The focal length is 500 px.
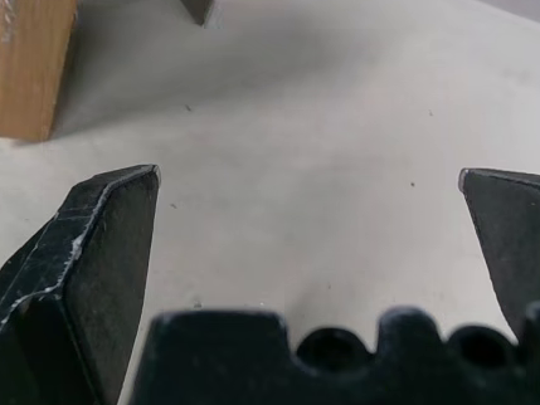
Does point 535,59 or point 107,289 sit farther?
point 535,59

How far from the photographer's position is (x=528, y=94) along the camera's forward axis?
20.8 cm

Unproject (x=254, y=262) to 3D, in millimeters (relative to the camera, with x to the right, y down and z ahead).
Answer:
(-5, 19, 159)

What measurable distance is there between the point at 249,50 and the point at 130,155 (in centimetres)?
7.7

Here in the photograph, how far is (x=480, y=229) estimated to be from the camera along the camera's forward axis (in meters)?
0.099

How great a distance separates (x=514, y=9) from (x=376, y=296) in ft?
0.633

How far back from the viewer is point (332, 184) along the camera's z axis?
7.01 inches

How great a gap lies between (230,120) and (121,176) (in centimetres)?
11.9

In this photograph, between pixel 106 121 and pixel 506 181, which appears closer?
pixel 506 181

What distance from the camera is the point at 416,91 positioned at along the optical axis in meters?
0.208

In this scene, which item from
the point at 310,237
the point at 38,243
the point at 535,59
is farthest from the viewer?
the point at 535,59

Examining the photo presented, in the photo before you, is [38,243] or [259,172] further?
[259,172]

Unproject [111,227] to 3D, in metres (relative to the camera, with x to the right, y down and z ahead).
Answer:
(-0.024, 0.004, 0.075)

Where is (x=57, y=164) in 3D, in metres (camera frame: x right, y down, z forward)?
(-0.081, -0.015, 0.190)

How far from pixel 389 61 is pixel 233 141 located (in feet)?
0.277

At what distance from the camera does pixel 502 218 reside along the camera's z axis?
8.8 centimetres

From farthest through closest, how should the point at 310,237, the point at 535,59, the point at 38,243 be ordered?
the point at 535,59, the point at 310,237, the point at 38,243

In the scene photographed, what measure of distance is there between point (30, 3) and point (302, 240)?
120mm

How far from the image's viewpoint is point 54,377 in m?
0.063

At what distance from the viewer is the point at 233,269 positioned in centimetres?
15.8

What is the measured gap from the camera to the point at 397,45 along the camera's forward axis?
0.228m

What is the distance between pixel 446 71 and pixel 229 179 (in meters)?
0.112

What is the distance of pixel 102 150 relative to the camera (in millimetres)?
193
